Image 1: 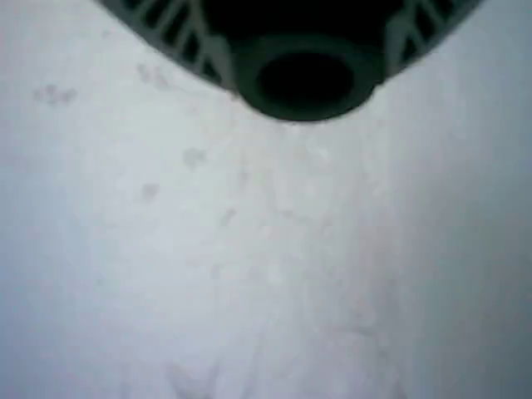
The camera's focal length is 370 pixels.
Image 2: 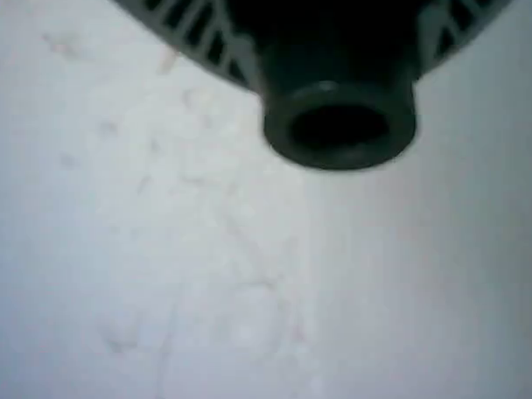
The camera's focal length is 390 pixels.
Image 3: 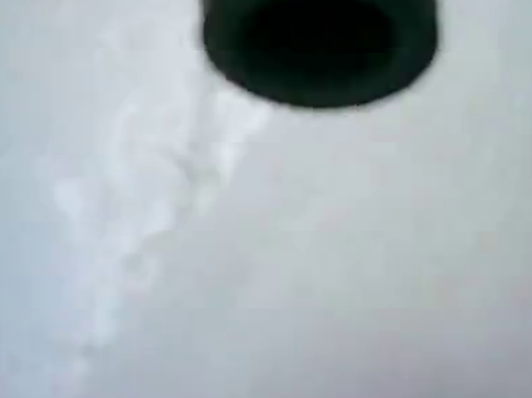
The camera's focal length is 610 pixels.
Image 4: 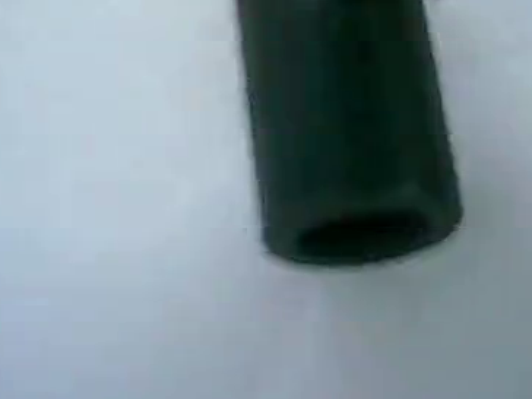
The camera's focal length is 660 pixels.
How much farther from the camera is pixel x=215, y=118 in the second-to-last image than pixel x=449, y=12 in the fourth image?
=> 4.7 centimeters.
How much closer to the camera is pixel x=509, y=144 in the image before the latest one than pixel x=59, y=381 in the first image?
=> 3.3 centimeters.
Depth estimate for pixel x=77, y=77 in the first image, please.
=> Roughly 19.8 centimeters.
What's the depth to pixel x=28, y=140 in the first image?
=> Roughly 20.5 centimeters.
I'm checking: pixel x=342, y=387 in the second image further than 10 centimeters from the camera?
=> Yes.
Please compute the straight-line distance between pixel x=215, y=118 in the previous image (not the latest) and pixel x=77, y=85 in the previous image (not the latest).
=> Roughly 4.5 centimeters.
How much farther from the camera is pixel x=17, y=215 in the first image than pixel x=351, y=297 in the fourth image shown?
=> 3.2 centimeters.
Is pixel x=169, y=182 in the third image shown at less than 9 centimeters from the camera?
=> No.
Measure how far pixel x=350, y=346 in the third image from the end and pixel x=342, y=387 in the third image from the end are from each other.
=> Roughly 2.2 centimeters.
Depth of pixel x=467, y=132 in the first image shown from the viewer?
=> Roughly 19.8 centimeters.
